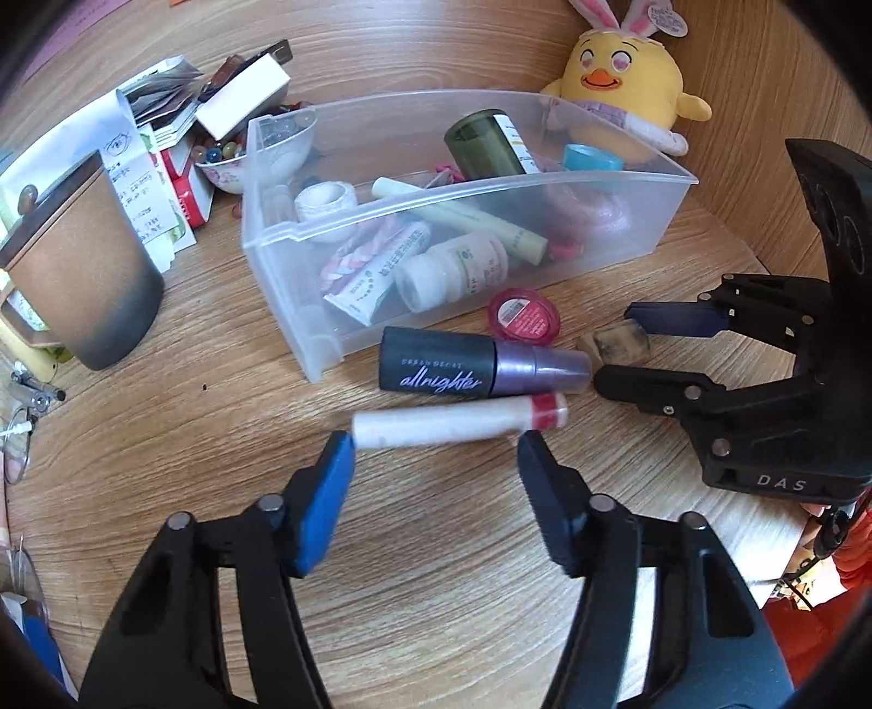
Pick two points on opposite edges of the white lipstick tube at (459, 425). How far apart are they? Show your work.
Physical span: about 1.4 cm
Endpoints: (458, 403), (461, 441)
Apparent span = sqrt((461 - 458)^2 + (441 - 403)^2) = 38 px
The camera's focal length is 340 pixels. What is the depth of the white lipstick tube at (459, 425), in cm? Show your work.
Depth = focal length * physical span / apparent span = 340 * 1.4 / 38 = 12.5 cm
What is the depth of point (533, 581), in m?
0.10
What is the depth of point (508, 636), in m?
0.09
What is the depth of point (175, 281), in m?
0.18
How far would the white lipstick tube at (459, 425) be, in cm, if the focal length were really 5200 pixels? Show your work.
Depth = focal length * physical span / apparent span = 5200 * 1.4 / 38 = 191.6 cm
